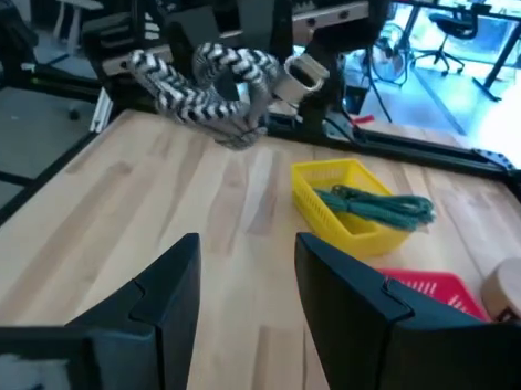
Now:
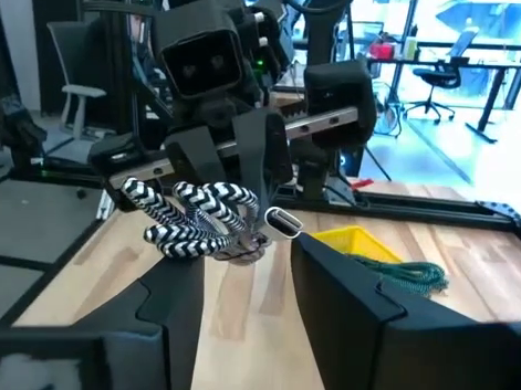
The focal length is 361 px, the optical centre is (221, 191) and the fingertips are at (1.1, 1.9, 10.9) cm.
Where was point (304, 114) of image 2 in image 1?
[313, 5]
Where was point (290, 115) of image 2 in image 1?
[298, 4]
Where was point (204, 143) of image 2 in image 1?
[207, 26]
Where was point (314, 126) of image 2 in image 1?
[322, 20]
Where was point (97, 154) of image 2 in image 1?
[88, 32]
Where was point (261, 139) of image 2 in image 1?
[268, 24]
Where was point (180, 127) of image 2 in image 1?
[182, 8]
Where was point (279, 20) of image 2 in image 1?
out of view
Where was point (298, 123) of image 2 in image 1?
[305, 14]
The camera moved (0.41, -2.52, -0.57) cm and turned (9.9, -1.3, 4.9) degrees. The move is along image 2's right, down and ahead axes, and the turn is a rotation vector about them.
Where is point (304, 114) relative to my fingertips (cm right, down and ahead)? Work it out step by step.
In image 1: (313, 5)
Lens distortion: small
Corrected for the turn = (313, 5) rotated by (-9.9, 1.3, -4.9) degrees = (302, 71)
Disparity in y = 71 - 114 = -43 px
Pixels from centre = 71 - 191 = -120 px
Depth = (focal length * move down - pixels from centre * move ahead) / disparity = (361 * (-2.52) - (-120) * (-0.57)) / (-43) = (-909.72 - 68.4) / (-43) = -978.12 / (-43) = 22.7 cm
Right of the camera = (x - centre x) * depth / focal length = (304 - 221) * 22.7 / 361 = 5.2 cm
Down from the camera = (y - centre y) * depth / focal length = (114 - 191) * 22.7 / 361 = -4.8 cm
Offset = (right, down, depth) - fingertips = (5.2, -4.8, 22.7) - (1.1, 1.9, 10.9) = (4.1, -6.7, 11.8) cm
Would closing now pinch that exact spot? no
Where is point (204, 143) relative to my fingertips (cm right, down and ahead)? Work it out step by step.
In image 1: (207, 26)
Lens distortion: small
Corrected for the turn = (207, 26) rotated by (-9.9, 1.3, -4.9) degrees = (205, 98)
Disparity in y = 98 - 143 = -45 px
Pixels from centre = 98 - 191 = -93 px
Depth = (focal length * move down - pixels from centre * move ahead) / disparity = (361 * (-2.52) - (-93) * (-0.57)) / (-45) = (-909.72 - 53.01) / (-45) = -962.73 / (-45) = 21.4 cm
Right of the camera = (x - centre x) * depth / focal length = (204 - 221) * 21.4 / 361 = -1.0 cm
Down from the camera = (y - centre y) * depth / focal length = (143 - 191) * 21.4 / 361 = -2.8 cm
Offset = (right, down, depth) - fingertips = (-1.0, -2.8, 21.4) - (1.1, 1.9, 10.9) = (-2.1, -4.7, 10.5) cm
Would closing now pinch that exact spot? no
